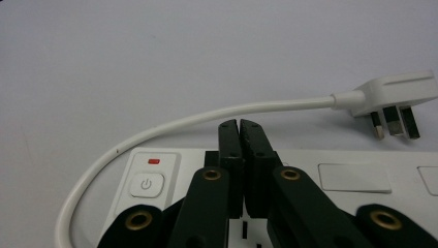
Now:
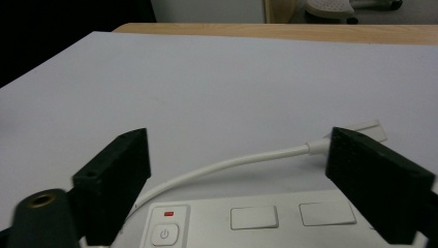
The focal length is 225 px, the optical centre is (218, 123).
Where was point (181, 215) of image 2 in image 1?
[168, 164]
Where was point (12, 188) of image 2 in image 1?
out of view
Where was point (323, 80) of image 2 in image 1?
[354, 28]
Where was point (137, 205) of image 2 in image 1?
[120, 150]
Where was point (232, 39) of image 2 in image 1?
out of view
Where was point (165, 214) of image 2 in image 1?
[150, 161]
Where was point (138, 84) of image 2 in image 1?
[133, 18]
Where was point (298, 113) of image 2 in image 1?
[319, 63]
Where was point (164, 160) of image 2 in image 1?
[155, 104]
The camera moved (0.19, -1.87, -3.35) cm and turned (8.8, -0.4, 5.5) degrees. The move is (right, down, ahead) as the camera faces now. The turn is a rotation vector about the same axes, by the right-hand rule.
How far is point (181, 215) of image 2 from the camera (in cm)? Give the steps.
Same point in image 1: (168, 164)
Lens distortion: small
Corrected for the turn = (168, 164) rotated by (-8.8, 0.4, -5.5) degrees = (174, 206)
Shift in y = 206 − 215 = -9 px, too small to triangulate
Depth by eye ≈ 15.2 cm
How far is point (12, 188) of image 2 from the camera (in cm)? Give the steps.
Same point in image 1: out of view, so can't triangulate
Depth by eye ≈ 24.2 cm
